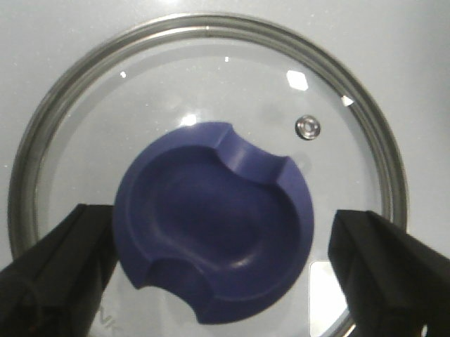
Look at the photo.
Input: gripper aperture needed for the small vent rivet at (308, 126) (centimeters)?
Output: 1.1 cm.
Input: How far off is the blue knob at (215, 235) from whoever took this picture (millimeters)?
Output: 105 mm.
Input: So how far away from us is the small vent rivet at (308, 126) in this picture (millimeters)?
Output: 156 mm.
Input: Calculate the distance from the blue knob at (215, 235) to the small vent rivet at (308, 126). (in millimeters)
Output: 75 mm.
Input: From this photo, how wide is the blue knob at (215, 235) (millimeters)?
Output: 58 mm.
